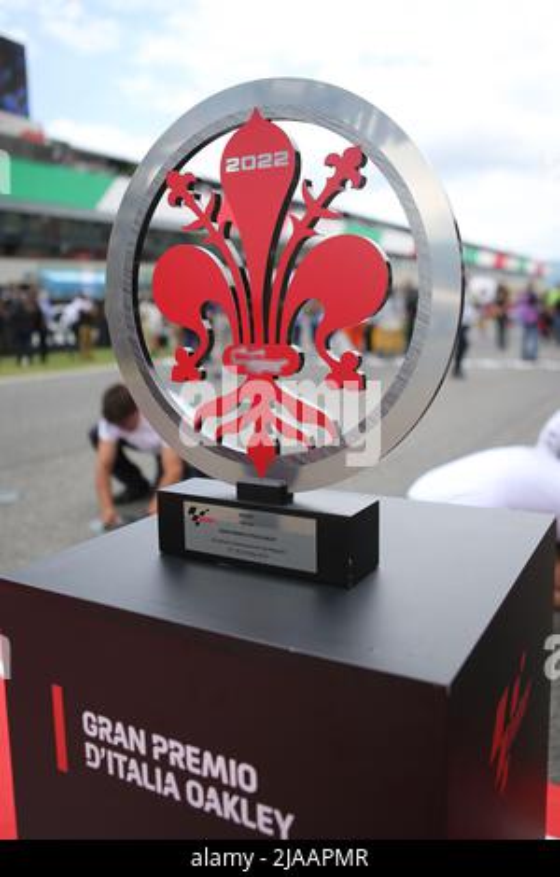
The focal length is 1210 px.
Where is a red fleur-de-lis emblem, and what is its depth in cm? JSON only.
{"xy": [266, 282], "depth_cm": 101.0}
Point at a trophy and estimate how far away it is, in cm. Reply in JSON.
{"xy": [264, 314], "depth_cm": 101.4}
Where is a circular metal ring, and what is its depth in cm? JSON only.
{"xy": [424, 236], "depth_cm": 93.7}
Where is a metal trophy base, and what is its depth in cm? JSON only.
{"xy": [271, 528], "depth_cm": 100.9}
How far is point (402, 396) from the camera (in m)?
0.96
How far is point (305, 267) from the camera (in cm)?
98.2
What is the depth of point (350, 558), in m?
0.98
